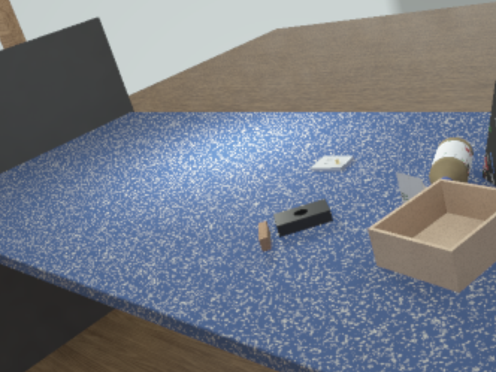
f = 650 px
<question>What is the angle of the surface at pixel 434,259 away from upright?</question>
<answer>0°</answer>
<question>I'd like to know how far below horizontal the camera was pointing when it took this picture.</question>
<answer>21°</answer>
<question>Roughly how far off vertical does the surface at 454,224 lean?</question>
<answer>90°</answer>
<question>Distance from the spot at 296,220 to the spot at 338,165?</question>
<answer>9.9 in</answer>
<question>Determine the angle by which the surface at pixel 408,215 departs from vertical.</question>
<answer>1°</answer>
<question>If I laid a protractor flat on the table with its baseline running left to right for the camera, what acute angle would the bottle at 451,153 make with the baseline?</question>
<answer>67°</answer>
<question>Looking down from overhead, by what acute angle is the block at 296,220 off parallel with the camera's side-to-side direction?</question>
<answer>4°</answer>
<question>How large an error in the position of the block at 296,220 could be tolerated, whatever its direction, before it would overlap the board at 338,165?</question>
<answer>6.5 in</answer>
